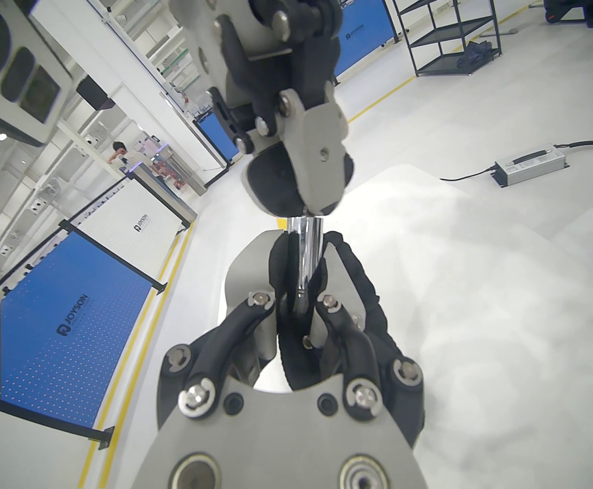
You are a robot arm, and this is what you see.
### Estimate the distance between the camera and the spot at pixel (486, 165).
1.18 metres

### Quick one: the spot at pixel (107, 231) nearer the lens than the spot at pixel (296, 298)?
no

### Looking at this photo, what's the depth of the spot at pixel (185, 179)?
4.62 metres

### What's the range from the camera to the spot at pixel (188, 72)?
4.81 metres

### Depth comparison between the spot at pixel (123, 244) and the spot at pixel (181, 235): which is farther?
the spot at pixel (181, 235)

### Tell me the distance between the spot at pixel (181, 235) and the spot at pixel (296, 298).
3.94 metres

